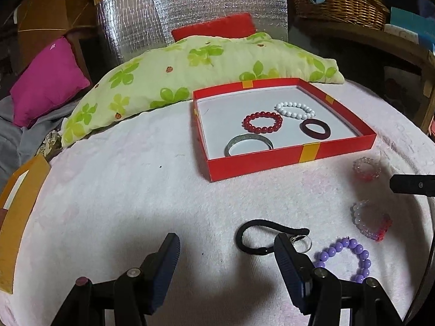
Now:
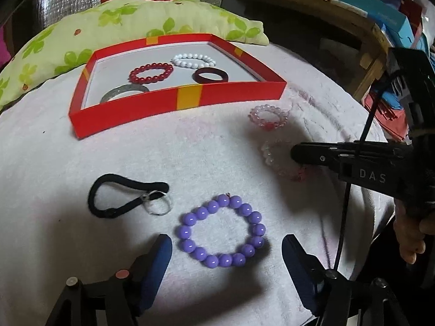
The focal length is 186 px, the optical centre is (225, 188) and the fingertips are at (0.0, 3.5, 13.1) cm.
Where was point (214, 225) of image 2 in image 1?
[338, 261]
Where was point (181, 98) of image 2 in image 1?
[303, 153]
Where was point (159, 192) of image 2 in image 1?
[303, 236]
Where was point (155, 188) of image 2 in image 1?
[301, 232]
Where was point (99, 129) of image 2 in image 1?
[232, 175]
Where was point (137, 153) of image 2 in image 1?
[274, 201]
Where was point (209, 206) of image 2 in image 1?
[337, 246]
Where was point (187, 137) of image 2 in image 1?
[312, 189]
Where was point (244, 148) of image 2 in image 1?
[354, 199]
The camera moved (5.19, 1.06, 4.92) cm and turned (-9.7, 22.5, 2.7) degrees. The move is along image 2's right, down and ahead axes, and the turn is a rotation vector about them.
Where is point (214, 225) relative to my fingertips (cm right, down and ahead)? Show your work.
In image 1: (338, 261)
Lens distortion: too large to triangulate
Depth: about 13.1 cm
Right of the camera = (x - centre x) * depth / focal length = (214 - 225) * 13.1 / 186 = -0.8 cm
Down from the camera = (y - centre y) * depth / focal length = (225 - 188) * 13.1 / 186 = 2.6 cm
Offset = (right, down, depth) - fingertips = (-0.8, 2.6, 13.1) - (0.0, 3.5, 13.1) = (-0.8, -0.9, 0.0) cm
Between the fingers? yes
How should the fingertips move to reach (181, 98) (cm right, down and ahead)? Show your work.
In image 1: (303, 153)
Lens distortion: too large to triangulate
Depth: about 17.1 cm
Right of the camera: about -4.5 cm
Down from the camera: about -9.3 cm
Offset = (right, down, depth) - fingertips = (-4.5, -9.3, 17.1) - (0.0, 3.5, 13.1) = (-4.5, -12.8, 4.0) cm
Between the fingers? no
